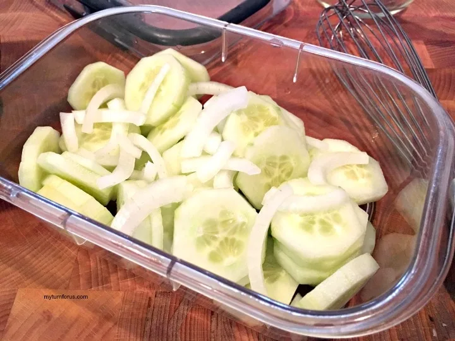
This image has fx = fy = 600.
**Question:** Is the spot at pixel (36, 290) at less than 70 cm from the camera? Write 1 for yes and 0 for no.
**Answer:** 1

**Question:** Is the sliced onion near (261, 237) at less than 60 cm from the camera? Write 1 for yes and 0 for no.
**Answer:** 1

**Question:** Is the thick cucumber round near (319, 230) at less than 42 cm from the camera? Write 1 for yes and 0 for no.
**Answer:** 1

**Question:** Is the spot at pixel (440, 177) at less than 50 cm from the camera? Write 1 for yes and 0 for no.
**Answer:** 1

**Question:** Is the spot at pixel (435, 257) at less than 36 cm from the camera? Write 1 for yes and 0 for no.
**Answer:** 1

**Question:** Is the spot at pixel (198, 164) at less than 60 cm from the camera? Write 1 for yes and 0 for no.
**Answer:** 1

